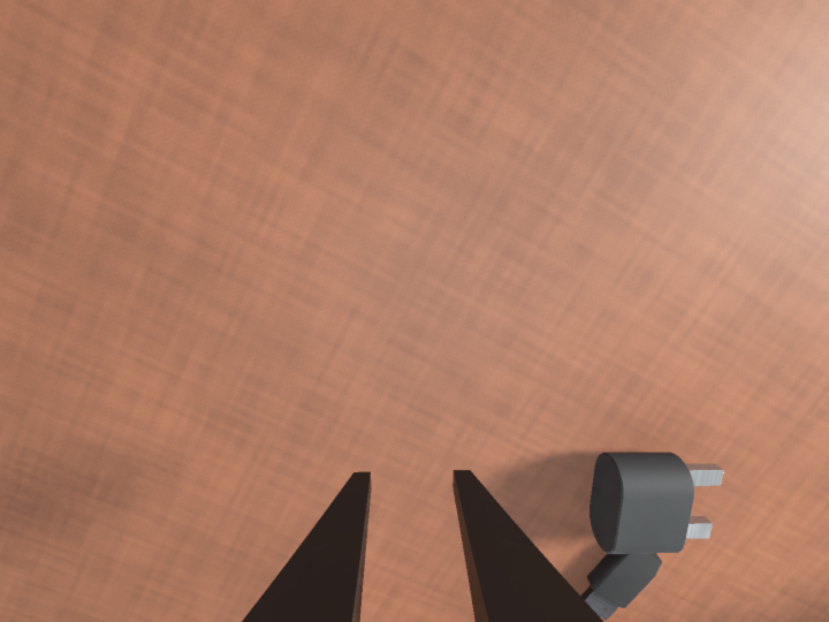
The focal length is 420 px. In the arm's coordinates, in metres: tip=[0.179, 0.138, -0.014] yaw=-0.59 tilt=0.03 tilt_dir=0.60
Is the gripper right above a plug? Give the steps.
Plug: at (647, 501)
Going straight down, the gripper lands at: (407, 402)
Offset right in the image ~ 0.080 m
Offset up in the image ~ -0.027 m
Image right, in the arm's axes = (cos(yaw), sin(yaw)) = (cos(-0.59), sin(-0.59)) = (0.831, -0.556)
Image up, in the arm's axes = (-sin(yaw), cos(yaw)) = (0.556, 0.831)
Move = offset right * image right + offset up * image up = 0.080 * (0.831, -0.556) + (-0.027) * (0.556, 0.831) = (0.051, -0.067) m
Target = tip + move = (0.179, 0.138) + (0.051, -0.067) = (0.230, 0.071) m
Length of the move = sqrt(0.051**2 + (-0.067)**2) = 0.084 m
Lined up (within 0.02 m)? 0.084 >= 0.02, so no
